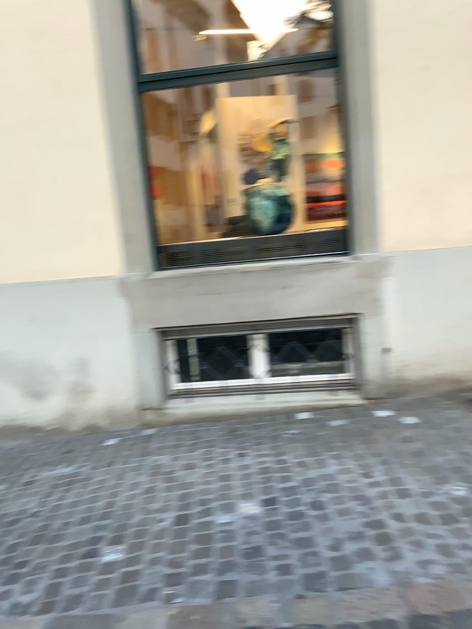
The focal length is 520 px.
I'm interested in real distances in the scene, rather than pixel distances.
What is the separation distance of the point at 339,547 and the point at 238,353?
6.73 ft

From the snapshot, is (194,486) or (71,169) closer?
(194,486)

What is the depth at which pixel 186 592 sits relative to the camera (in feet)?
6.80

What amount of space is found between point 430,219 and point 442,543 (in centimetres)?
223

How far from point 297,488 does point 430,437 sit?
2.99 feet

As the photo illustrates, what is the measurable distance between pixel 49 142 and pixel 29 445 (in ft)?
7.27

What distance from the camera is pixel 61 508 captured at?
2.87 meters

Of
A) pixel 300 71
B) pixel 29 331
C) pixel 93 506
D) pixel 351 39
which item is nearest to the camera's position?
pixel 93 506

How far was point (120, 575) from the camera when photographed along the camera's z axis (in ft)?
7.32

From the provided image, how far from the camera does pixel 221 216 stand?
4098 millimetres

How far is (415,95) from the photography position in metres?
3.51

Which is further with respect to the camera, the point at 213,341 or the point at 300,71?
the point at 213,341

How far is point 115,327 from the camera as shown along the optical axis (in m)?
3.85

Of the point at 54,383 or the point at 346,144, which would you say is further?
the point at 54,383

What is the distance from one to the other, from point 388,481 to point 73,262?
257cm

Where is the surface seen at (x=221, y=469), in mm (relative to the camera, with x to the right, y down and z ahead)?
(-80, 947, 3055)

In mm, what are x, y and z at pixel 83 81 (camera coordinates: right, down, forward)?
(-1045, -1565, 3605)

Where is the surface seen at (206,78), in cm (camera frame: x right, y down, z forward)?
(-20, -165, 376)

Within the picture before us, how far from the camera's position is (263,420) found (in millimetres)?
3752

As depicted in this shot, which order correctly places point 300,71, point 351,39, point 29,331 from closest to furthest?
1. point 351,39
2. point 300,71
3. point 29,331

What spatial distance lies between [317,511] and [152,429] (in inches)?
67.3

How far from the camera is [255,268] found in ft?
12.3

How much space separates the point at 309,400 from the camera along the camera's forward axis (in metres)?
3.88
